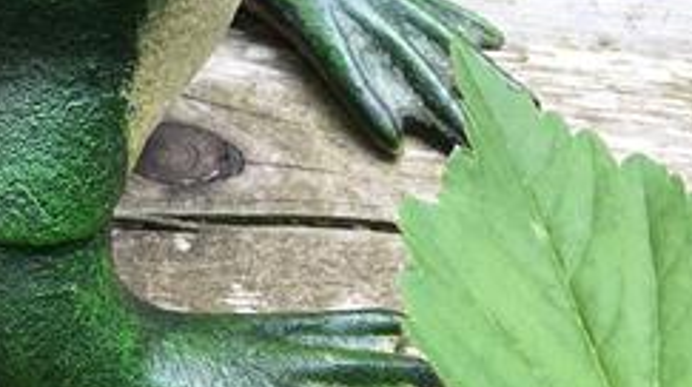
How far away from the viewer does the wood knot @ <189, 157> sit? about 59.4 centimeters
Can you tell how far the surface at <690, 72> is from the camera? about 61.8 centimeters
Which is closer to the camera if you compare the surface at <385, 44> and the surface at <215, 351>? the surface at <215, 351>
Estimate depth: the surface at <169, 223>. about 57.8 centimeters
The surface at <215, 351> from the wood knot @ <189, 157>, distance? about 7.8 centimeters
